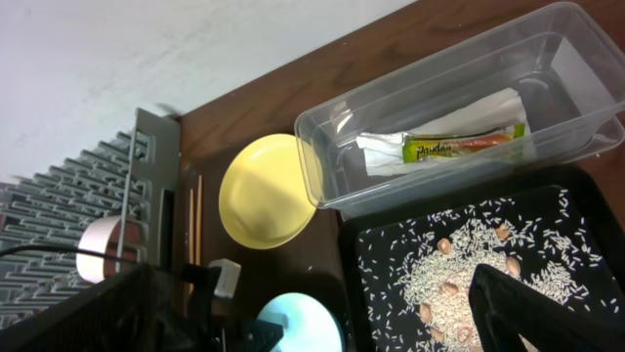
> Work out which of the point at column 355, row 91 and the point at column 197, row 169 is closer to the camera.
point at column 355, row 91
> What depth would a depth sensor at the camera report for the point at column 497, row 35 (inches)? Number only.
13.9
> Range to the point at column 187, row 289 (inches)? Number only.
20.2
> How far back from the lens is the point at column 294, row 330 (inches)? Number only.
15.4
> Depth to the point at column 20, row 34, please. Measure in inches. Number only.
18.6
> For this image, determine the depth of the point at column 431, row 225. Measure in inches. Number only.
15.2
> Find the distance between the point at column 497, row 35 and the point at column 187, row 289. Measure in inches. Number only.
22.0
